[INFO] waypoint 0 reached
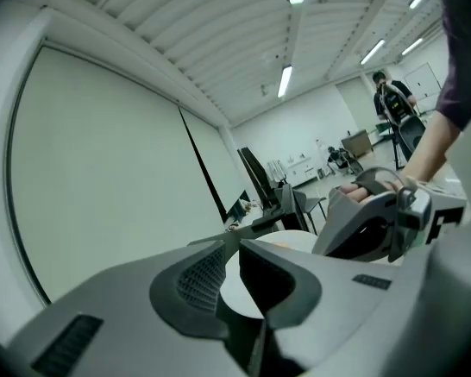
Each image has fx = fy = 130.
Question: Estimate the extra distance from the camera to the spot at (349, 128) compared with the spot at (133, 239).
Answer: 9.1 feet

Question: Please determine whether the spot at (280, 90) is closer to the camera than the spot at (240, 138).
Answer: Yep

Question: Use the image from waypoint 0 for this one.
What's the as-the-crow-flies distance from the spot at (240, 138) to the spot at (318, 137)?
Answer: 8.5 feet

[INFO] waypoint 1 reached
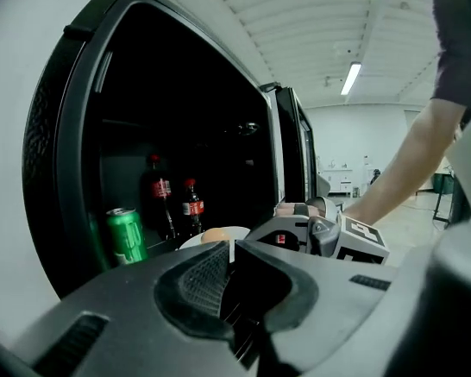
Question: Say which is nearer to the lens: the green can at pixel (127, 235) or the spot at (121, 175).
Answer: The green can at pixel (127, 235)

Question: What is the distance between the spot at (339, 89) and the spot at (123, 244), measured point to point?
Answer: 15.4 feet

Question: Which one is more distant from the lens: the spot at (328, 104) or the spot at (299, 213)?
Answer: The spot at (328, 104)

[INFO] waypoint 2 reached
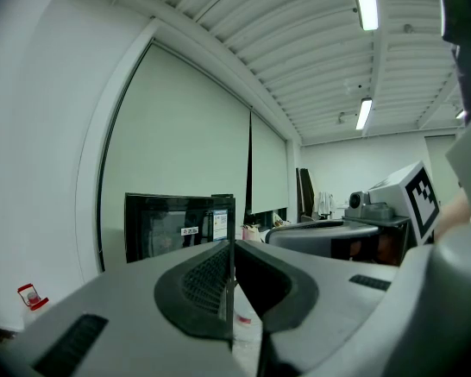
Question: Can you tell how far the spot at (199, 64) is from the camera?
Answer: 3.8 feet

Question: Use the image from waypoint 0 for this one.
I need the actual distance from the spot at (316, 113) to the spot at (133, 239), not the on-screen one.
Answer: 17.0 feet

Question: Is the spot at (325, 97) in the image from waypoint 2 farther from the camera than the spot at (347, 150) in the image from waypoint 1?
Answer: Nope

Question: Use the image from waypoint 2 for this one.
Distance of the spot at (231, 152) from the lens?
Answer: 5.6 feet

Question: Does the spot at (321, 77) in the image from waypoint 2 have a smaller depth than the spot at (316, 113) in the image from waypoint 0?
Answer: Yep

